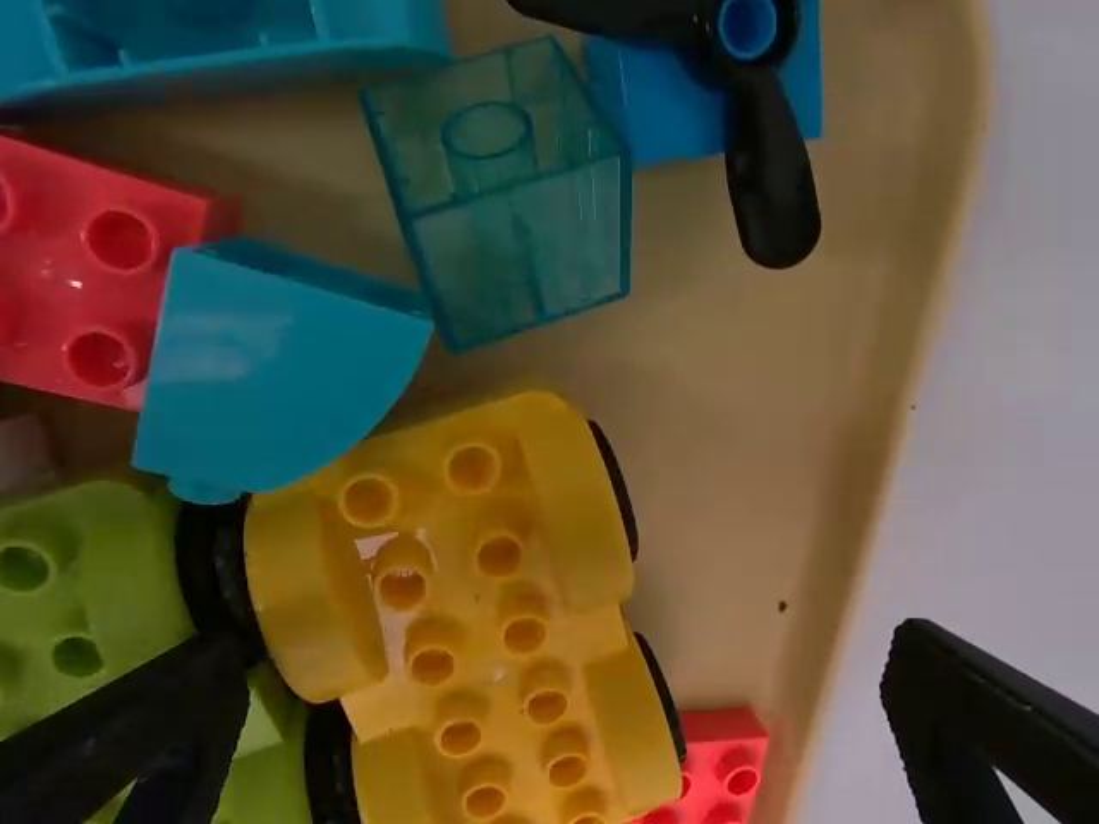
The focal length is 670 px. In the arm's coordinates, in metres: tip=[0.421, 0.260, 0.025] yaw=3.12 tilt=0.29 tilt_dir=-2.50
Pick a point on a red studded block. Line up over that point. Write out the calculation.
Red studded block: at (112, 273)
Where the gripper would land: (535, 579)
Error right in the picture ≈ -0.057 m
Error up in the picture ≈ 0.054 m
Picture right, in the arm's axes = (cos(yaw), sin(yaw)) = (cos(3.12), sin(3.12)) = (-1.000, 0.022)
Picture up, in the arm's axes = (-sin(yaw), cos(yaw)) = (-0.022, -1.000)
Move = error right × picture right + error up × picture up = -0.057 × (-1.000, 0.022) + 0.054 × (-0.022, -1.000) = (0.056, -0.055) m
Target = tip + move = (0.421, 0.260) + (0.056, -0.055) = (0.477, 0.205) m
Length of the move = √(0.056² + (-0.055)²) = 0.078 m
Already lined up (within 0.02 m)? 0.078 ≥ 0.02, so no
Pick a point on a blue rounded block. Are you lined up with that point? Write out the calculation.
Blue rounded block: at (273, 369)
Where the gripper would land: (535, 579)
Error right in the picture ≈ -0.037 m
Error up in the picture ≈ 0.041 m
Picture right, in the arm's axes = (cos(yaw), sin(yaw)) = (cos(3.12), sin(3.12)) = (-1.000, 0.022)
Picture up, in the arm's axes = (-sin(yaw), cos(yaw)) = (-0.022, -1.000)
Move = error right × picture right + error up × picture up = -0.037 × (-1.000, 0.022) + 0.041 × (-0.022, -1.000) = (0.036, -0.042) m
Target = tip + move = (0.421, 0.260) + (0.036, -0.042) = (0.457, 0.218) m
Length of the move = √(0.036² + (-0.042)²) = 0.055 m
Lined up (within 0.02 m)? 0.055 ≥ 0.02, so no
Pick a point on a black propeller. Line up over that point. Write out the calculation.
Black propeller: at (771, 174)
Where the gripper would land: (535, 579)
Error right in the picture ≈ 0.036 m
Error up in the picture ≈ 0.067 m
Picture right, in the arm's axes = (cos(yaw), sin(yaw)) = (cos(3.12), sin(3.12)) = (-1.000, 0.022)
Picture up, in the arm's axes = (-sin(yaw), cos(yaw)) = (-0.022, -1.000)
Move = error right × picture right + error up × picture up = 0.036 × (-1.000, 0.022) + 0.067 × (-0.022, -1.000) = (-0.037, -0.066) m
Target = tip + move = (0.421, 0.260) + (-0.037, -0.066) = (0.384, 0.194) m
Length of the move = √((-0.037)² + (-0.066)²) = 0.076 m
Already lined up (within 0.02 m)? 0.076 ≥ 0.02, so no
